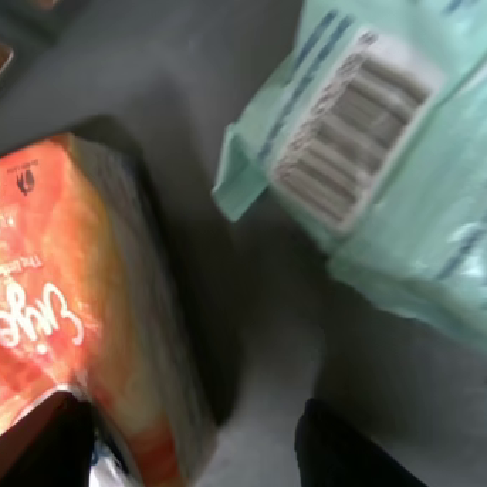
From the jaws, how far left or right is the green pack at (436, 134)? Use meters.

Estimate: 0.039 meters to the right.

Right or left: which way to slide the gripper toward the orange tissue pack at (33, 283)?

It's left for the orange tissue pack at (33, 283).

